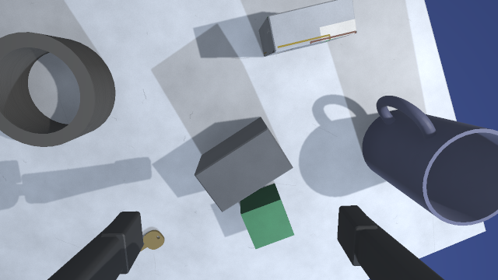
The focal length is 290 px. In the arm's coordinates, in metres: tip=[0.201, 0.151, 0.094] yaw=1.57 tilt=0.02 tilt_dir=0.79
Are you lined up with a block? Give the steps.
Block: pixel (241, 165)
Spot straight below the gripper: (237, 159)
Offset right in the picture ≈ 0.003 m
Offset up in the picture ≈ -0.006 m
Picture right, in the arm's axes = (cos(yaw), sin(yaw)) = (cos(1.57), sin(1.57)) = (0.001, 1.000)
Picture up, in the arm's axes = (-sin(yaw), cos(yaw)) = (-1.000, 0.001)
Move = offset right × picture right + offset up × picture up = 0.003 × (0.001, 1.000) + (-0.006) × (-1.000, 0.001) = (0.006, 0.003) m
Goal = tip + move = (0.201, 0.151) + (0.006, 0.003) = (0.207, 0.154) m
Length of the move = √(0.006² + 0.003²) = 0.007 m
Lined up (within 0.02 m)? 0.007 < 0.02, so yes
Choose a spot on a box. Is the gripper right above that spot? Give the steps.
Box: pixel (307, 26)
Spot straight below the gripper: (237, 159)
Offset right in the picture ≈ 0.055 m
Offset up in the picture ≈ 0.111 m
Picture right, in the arm's axes = (cos(yaw), sin(yaw)) = (cos(1.57), sin(1.57)) = (0.001, 1.000)
Picture up, in the arm's axes = (-sin(yaw), cos(yaw)) = (-1.000, 0.001)
Move = offset right × picture right + offset up × picture up = 0.055 × (0.001, 1.000) + 0.111 × (-1.000, 0.001) = (-0.111, 0.055) m
Goal = tip + move = (0.201, 0.151) + (-0.111, 0.055) = (0.090, 0.206) m
Length of the move = √((-0.111)² + 0.055²) = 0.124 m
Lined up (within 0.02 m)? 0.124 ≥ 0.02, so no
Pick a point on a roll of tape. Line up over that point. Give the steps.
Roll of tape: pixel (20, 102)
Spot straight below the gripper: (237, 159)
Offset right in the picture ≈ -0.214 m
Offset up in the picture ≈ 0.050 m
Picture right, in the arm's axes = (cos(yaw), sin(yaw)) = (cos(1.57), sin(1.57)) = (0.001, 1.000)
Picture up, in the arm's axes = (-sin(yaw), cos(yaw)) = (-1.000, 0.001)
Move = offset right × picture right + offset up × picture up = -0.214 × (0.001, 1.000) + 0.050 × (-1.000, 0.001) = (-0.050, -0.214) m
Goal = tip + move = (0.201, 0.151) + (-0.050, -0.214) = (0.151, -0.063) m
Length of the move = √((-0.050)² + (-0.214)²) = 0.220 m
Already lined up (within 0.02 m)? 0.220 ≥ 0.02, so no
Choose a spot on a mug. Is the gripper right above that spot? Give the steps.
Mug: pixel (451, 173)
Spot straight below the gripper: (237, 159)
Offset right in the picture ≈ 0.219 m
Offset up in the picture ≈ -0.026 m
Picture right, in the arm's axes = (cos(yaw), sin(yaw)) = (cos(1.57), sin(1.57)) = (0.001, 1.000)
Picture up, in the arm's axes = (-sin(yaw), cos(yaw)) = (-1.000, 0.001)
Move = offset right × picture right + offset up × picture up = 0.219 × (0.001, 1.000) + (-0.026) × (-1.000, 0.001) = (0.026, 0.219) m
Goal = tip + move = (0.201, 0.151) + (0.026, 0.219) = (0.227, 0.370) m
Length of the move = √(0.026² + 0.219²) = 0.221 m
Lined up (within 0.02 m)? 0.221 ≥ 0.02, so no
